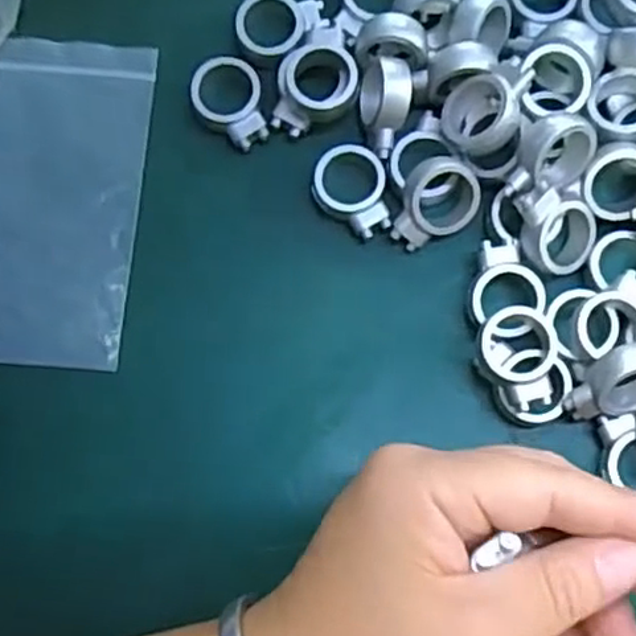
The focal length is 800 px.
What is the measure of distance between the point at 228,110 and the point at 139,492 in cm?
14.1

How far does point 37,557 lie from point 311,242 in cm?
14.7

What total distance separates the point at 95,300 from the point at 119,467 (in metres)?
0.060

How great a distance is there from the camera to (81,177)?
0.985 feet

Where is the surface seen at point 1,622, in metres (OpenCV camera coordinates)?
(-0.109, 0.105, 0.267)

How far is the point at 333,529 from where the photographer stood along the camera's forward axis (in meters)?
0.210

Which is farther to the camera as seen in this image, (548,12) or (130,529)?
(548,12)

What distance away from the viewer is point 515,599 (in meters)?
0.193

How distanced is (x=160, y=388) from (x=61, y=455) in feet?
0.137

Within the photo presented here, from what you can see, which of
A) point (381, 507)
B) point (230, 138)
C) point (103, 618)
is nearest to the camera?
point (381, 507)

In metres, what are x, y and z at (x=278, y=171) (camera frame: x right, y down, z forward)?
(-0.015, -0.053, 0.301)

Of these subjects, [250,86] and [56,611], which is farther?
[250,86]

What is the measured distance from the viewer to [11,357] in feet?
0.930

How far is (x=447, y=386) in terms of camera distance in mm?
283

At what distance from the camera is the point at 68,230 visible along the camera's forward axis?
0.965ft

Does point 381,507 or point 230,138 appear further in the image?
point 230,138

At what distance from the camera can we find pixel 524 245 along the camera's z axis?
27.9 cm

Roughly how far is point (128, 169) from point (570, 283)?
166 mm

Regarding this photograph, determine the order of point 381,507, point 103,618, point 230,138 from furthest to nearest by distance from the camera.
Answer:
point 230,138 > point 103,618 > point 381,507

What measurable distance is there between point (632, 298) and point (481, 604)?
0.130m

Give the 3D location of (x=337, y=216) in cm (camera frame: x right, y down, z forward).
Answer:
(0.7, -3.6, 29.3)

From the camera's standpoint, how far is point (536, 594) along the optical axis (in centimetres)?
19.5

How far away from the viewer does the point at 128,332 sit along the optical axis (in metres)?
0.288
